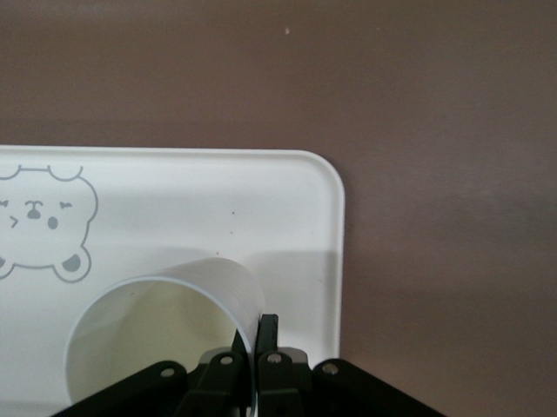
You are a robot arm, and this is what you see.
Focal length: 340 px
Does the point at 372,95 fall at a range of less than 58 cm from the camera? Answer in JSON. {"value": true}
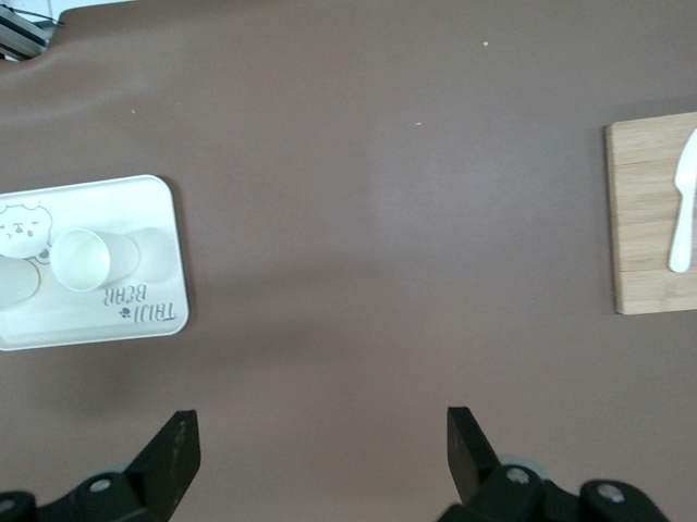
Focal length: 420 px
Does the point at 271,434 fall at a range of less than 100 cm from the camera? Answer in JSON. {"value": true}
